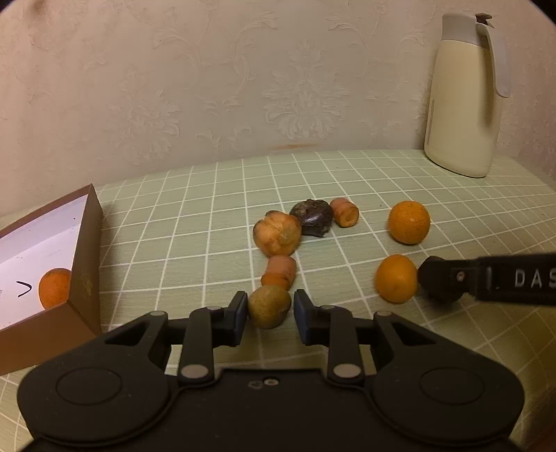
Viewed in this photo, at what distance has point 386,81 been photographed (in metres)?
0.346

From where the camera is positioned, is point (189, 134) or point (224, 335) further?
point (189, 134)

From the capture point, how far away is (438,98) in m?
0.297

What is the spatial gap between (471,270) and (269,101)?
1.153ft

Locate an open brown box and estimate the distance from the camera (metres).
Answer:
[85,250], 0.179 metres

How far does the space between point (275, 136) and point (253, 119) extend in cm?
4.7

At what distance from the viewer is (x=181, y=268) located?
204 millimetres

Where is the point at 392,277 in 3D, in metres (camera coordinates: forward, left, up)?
(0.151, -0.076, -0.027)

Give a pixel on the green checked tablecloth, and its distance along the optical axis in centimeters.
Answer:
[195,250], 22.1 centimeters

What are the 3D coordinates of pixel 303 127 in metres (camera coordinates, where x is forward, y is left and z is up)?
(0.386, -0.048, 0.171)

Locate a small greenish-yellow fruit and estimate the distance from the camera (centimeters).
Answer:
[269,306], 13.8 centimeters

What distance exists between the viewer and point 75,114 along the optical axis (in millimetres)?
300

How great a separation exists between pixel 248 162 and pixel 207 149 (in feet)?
0.267

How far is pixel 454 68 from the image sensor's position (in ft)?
0.802

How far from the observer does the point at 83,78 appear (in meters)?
0.270

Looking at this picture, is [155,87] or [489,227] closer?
[489,227]

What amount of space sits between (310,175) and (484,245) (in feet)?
0.736

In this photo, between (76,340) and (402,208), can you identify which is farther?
(402,208)

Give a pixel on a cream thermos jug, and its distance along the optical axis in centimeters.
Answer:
(464, 97), 25.5 centimeters

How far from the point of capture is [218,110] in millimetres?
353

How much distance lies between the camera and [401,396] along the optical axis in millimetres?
46
